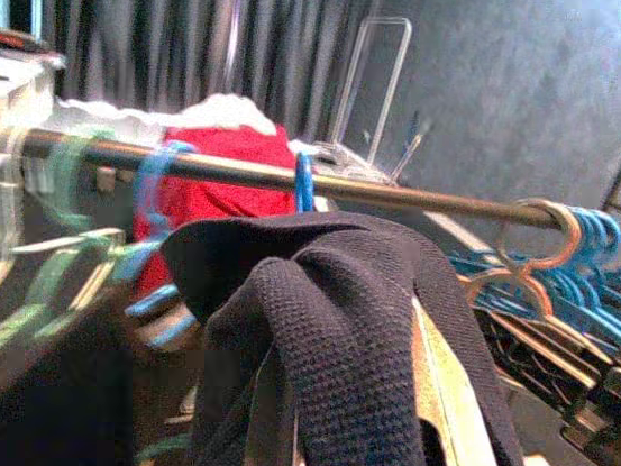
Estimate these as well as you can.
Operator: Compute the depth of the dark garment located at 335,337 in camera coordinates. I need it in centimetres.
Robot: ~6.5 centimetres
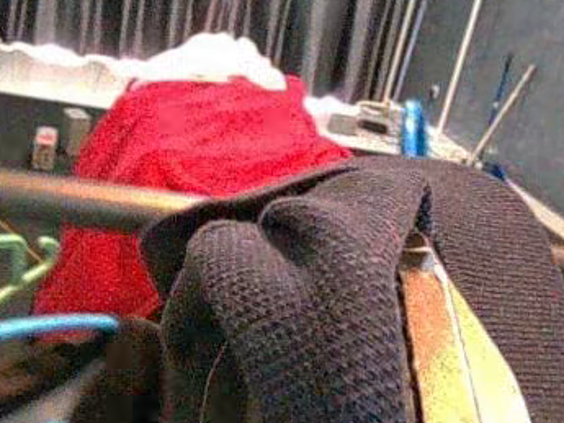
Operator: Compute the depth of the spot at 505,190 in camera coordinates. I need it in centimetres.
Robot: ~13.5 centimetres
